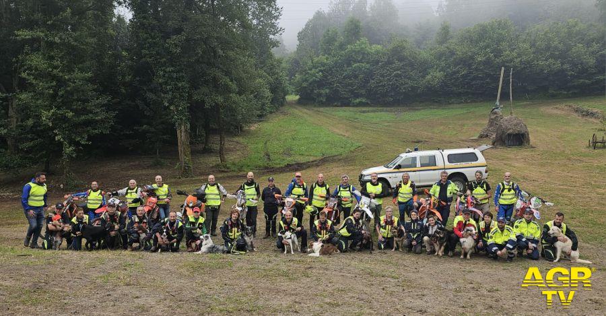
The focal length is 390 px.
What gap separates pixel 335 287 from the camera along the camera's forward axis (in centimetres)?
808

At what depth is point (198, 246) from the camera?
10.9 m

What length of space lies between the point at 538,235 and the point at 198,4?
2314cm

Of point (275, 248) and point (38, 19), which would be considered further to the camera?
point (38, 19)

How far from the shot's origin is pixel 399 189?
41.7 feet

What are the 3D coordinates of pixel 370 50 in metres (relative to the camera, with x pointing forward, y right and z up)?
(79.19, 13.59, 21.63)

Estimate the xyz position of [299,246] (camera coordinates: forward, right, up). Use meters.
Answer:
(11.57, -0.09, -2.59)

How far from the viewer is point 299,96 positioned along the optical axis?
2987 inches

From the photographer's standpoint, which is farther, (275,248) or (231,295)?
(275,248)

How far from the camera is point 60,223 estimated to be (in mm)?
10930

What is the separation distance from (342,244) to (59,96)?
66.2 ft

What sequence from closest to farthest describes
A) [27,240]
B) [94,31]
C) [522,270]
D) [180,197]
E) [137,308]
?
[137,308], [522,270], [27,240], [180,197], [94,31]

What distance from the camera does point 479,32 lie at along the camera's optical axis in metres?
69.1

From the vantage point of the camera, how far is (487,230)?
10.6 metres

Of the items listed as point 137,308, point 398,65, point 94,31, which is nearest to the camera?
point 137,308

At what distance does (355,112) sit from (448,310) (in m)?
53.6

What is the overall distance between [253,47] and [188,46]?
796 cm

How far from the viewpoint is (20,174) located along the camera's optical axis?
2733cm

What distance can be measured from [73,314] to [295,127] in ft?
126

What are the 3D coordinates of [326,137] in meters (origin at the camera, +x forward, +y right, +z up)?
(37.62, 2.22, 1.93)

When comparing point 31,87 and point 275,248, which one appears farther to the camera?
point 31,87

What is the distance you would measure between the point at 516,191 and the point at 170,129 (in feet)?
85.4

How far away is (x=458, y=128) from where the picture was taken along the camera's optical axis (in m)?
42.1
